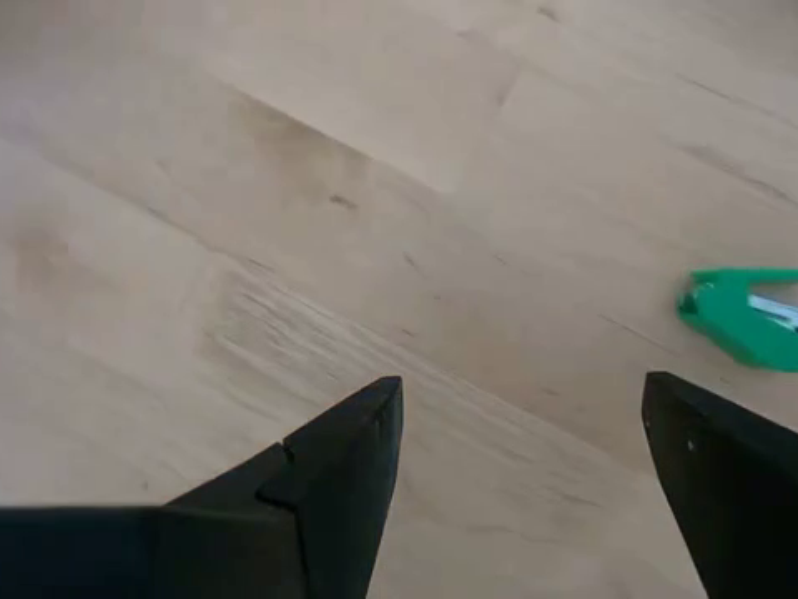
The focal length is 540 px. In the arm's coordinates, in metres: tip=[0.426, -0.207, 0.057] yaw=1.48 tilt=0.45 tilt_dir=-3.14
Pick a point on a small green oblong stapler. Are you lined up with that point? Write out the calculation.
Small green oblong stapler: at (757, 326)
Where the gripper would land: (512, 379)
Offset right in the picture: about 0.068 m
Offset up in the picture: about 0.015 m
Picture right, in the arm's axes = (cos(yaw), sin(yaw)) = (cos(1.48), sin(1.48)) = (0.091, 0.996)
Picture up, in the arm's axes = (-sin(yaw), cos(yaw)) = (-0.996, 0.091)
Move = offset right * picture right + offset up * picture up = 0.068 * (0.091, 0.996) + 0.015 * (-0.996, 0.091) = (-0.009, 0.069) m
Target = tip + move = (0.426, -0.207) + (-0.009, 0.069) = (0.417, -0.138) m
Length of the move = sqrt((-0.009)^2 + 0.069^2) = 0.070 m
Lined up (within 0.02 m)? 0.070 >= 0.02, so no
